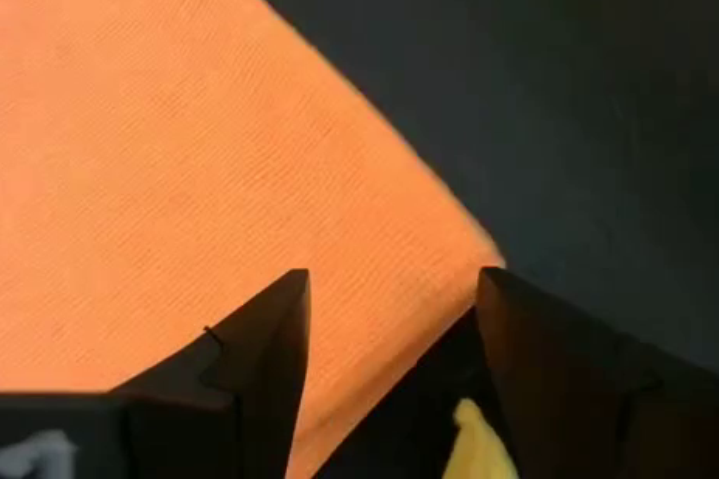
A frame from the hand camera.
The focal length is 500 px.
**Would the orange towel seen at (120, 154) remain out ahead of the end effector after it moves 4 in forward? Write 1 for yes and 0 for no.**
0

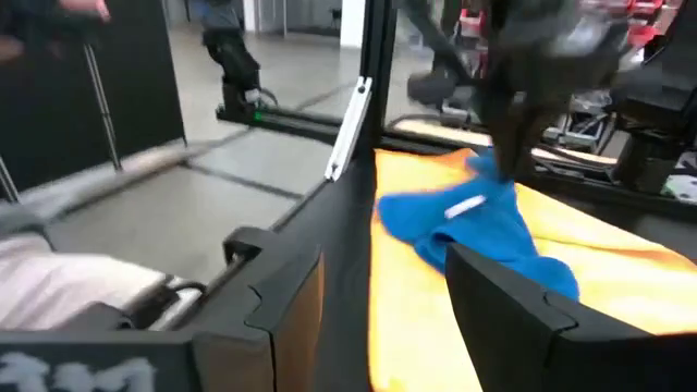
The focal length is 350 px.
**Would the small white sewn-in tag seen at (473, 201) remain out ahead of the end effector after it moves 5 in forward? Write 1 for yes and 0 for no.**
1

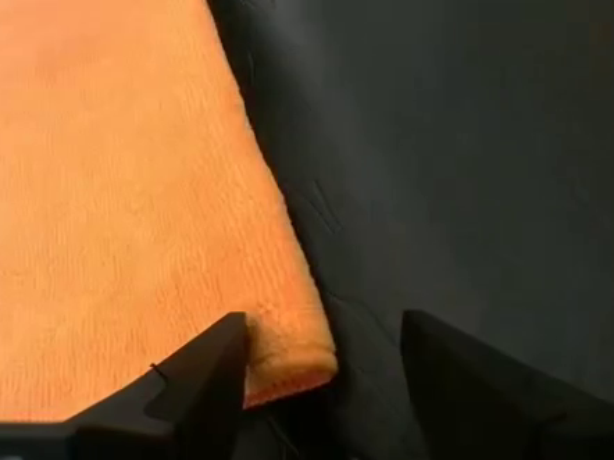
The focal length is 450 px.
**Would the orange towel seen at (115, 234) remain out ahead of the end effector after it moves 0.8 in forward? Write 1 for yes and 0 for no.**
1

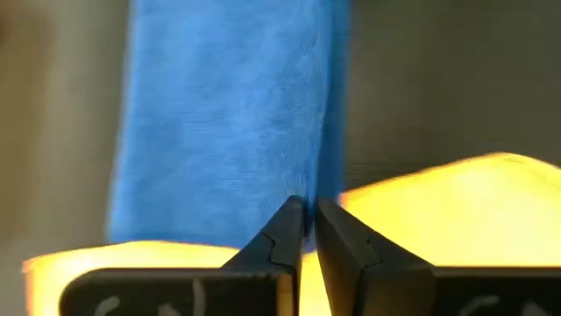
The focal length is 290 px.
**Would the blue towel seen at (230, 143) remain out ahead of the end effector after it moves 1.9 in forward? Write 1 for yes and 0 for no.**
1

